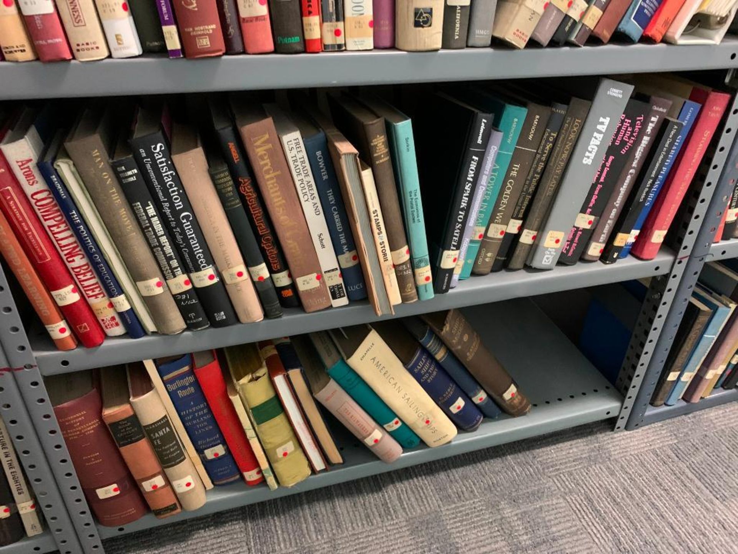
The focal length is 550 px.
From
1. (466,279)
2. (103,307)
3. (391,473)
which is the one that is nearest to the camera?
(103,307)

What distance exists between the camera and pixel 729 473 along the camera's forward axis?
1.21m

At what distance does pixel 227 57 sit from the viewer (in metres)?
0.66

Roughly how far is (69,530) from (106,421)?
0.27m

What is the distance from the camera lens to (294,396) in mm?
992

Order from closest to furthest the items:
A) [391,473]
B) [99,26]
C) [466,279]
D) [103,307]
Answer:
1. [99,26]
2. [103,307]
3. [466,279]
4. [391,473]

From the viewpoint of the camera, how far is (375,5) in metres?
0.70

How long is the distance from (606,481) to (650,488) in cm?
9

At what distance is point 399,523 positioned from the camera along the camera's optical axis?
1112 mm

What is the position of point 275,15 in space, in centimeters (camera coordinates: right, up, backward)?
(-11, 32, -67)

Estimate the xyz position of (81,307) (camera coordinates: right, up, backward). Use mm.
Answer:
(-417, -44, -794)

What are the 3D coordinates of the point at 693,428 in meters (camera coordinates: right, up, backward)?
(0.78, -0.36, -1.32)

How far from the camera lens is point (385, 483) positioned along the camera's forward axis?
46.9 inches

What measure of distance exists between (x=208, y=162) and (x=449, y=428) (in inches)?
27.7

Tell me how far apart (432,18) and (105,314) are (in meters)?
0.62

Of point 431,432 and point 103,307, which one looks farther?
point 431,432

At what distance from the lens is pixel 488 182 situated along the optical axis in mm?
906

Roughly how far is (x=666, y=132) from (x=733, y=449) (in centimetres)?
81

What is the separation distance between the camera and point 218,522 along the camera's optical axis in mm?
1116

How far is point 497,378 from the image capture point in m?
1.14

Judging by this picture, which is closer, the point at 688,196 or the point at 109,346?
the point at 109,346

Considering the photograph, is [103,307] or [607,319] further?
[607,319]

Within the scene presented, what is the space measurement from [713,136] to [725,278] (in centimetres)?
41
